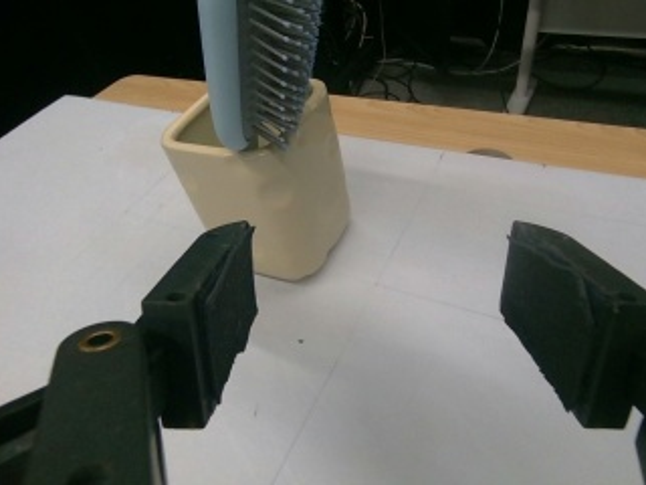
* **camera-to-brush seen at <255, 65> distance:** 17.7 cm
* **the brush seen at <255, 65> ↔ the cup seen at <265, 190> distance:** 7.2 cm
* **the cup seen at <265, 190> z-depth:** 23.5 cm
* **camera-to-point at <465, 229> distance:** 30.2 cm
* **closer one (the point at <463, 411>, the point at <11, 308>):** the point at <463, 411>
* **larger camera distance the point at <61, 324> or the point at <499, 37>:** the point at <499, 37>
